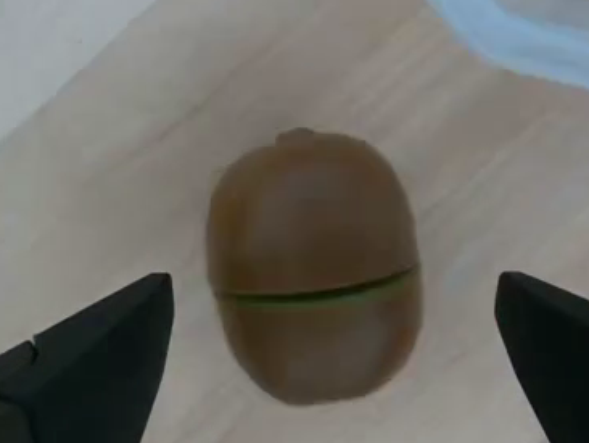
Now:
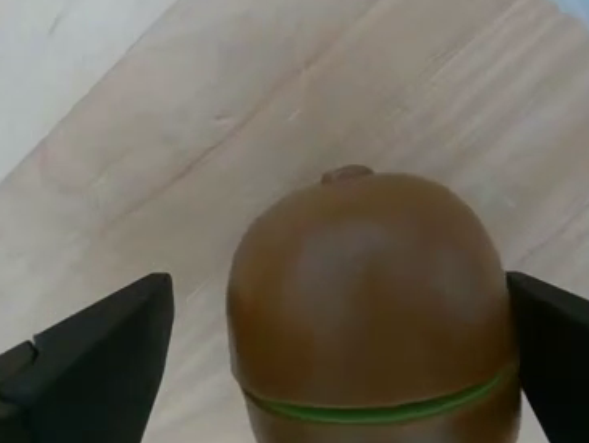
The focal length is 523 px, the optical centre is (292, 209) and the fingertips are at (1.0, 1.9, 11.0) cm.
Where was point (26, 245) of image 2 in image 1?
[24, 197]
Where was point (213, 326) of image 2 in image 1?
[192, 255]
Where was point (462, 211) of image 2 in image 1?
[383, 162]
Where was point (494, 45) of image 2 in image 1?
[402, 48]
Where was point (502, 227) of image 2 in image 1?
[412, 184]
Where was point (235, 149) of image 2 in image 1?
[202, 119]
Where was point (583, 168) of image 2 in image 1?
[469, 141]
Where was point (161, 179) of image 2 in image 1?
[142, 142]
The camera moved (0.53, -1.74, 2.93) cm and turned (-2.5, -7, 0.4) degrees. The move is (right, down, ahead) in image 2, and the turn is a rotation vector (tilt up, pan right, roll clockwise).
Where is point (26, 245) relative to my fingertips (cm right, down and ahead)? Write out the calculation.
In image 1: (24, 197)
Lens distortion: small
With the camera's turn undone = (24, 197) rotated by (2.5, 7, -0.4) degrees = (100, 177)
Parallax in x = 100 − 26 = 74 px
Pixels from centre = 100 − 292 = -192 px
Depth = (focal length × move right − pixels from centre × move ahead) / parallax = (523 × 0.53 − (-192) × 2.93) / 74 = (277.19 − (-562.56)) / 74 = 839.75 / 74 = 11.3 cm
Right of the camera = (x − centre x) × depth / focal length = (26 − 292) × 11.3 / 523 = -5.7 cm
Down from the camera = (y − centre y) × depth / focal length = (245 − 209) × 11.3 / 523 = 0.8 cm
Offset = (right, down, depth) − fingertips = (-5.7, 0.8, 11.3) − (1.0, 1.9, 11.0) = (-6.7, -1.1, 0.3) cm
Between the fingers? no
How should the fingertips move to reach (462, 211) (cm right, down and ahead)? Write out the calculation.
In image 1: (383, 162)
Lens distortion: small
With the camera's turn undone = (383, 162) rotated by (2.5, 7, -0.4) degrees = (451, 136)
Parallax in y = 136 − 211 = -75 px
Pixels from centre = 136 − 209 = -73 px
Depth = (focal length × move down − pixels from centre × move ahead) / parallax = (523 × (-1.74) − (-73) × 2.93) / (-75) = (-910.02 − (-213.89)) / (-75) = -696.13 / (-75) = 9.3 cm
Right of the camera = (x − centre x) × depth / focal length = (462 − 292) × 9.3 / 523 = 3.0 cm
Down from the camera = (y − centre y) × depth / focal length = (211 − 209) × 9.3 / 523 = 0.0 cm
Offset = (right, down, depth) − fingertips = (3.0, 0.0, 9.3) − (1.0, 1.9, 11.0) = (2.0, -1.9, -1.7) cm
Between the fingers? no
